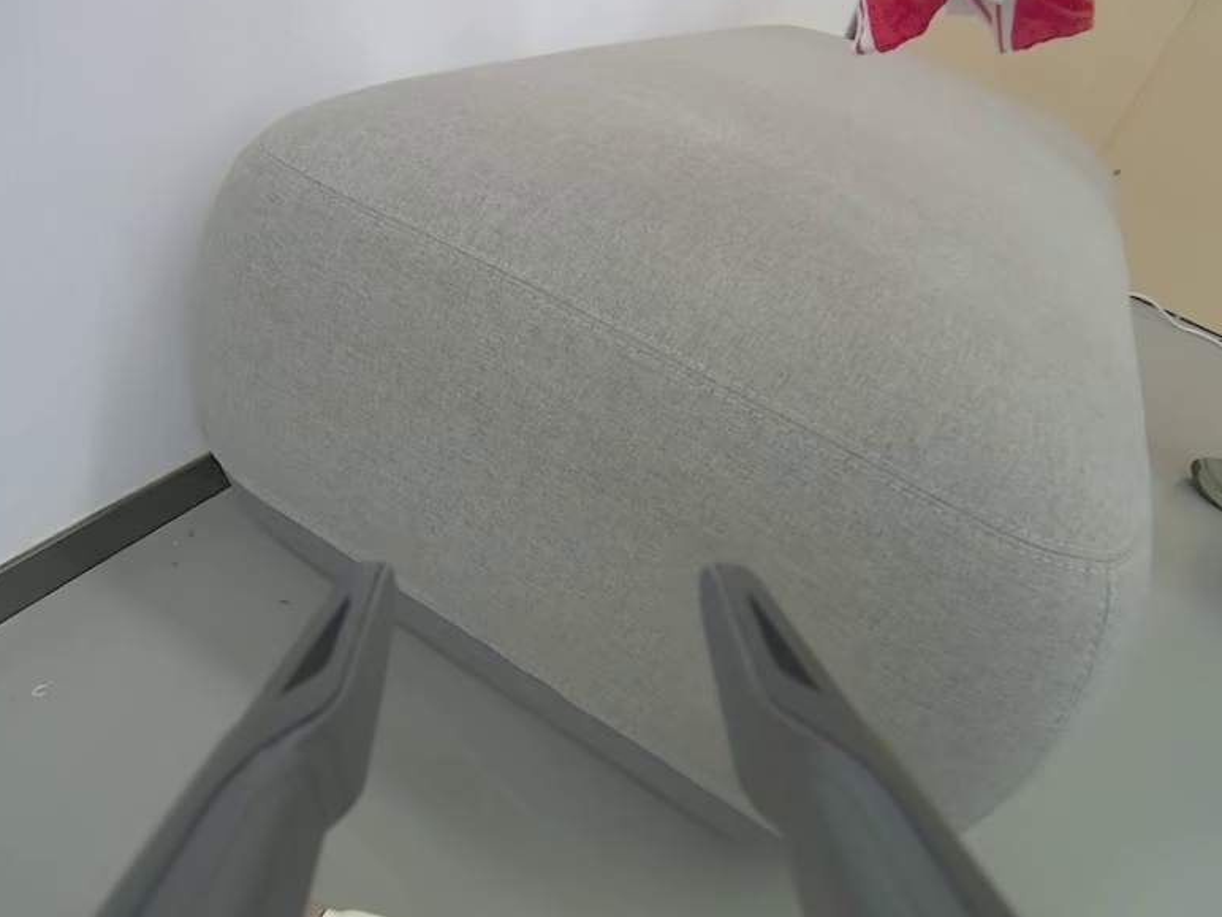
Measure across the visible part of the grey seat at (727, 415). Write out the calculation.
Actual span ≈ 52.9 cm
Opposite edges: (198, 378), (1143, 445)
Apparent span = √((1143 − 198)² + (445 − 378)²) = 947 px
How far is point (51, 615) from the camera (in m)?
0.543
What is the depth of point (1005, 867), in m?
0.584
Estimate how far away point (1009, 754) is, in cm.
35.0
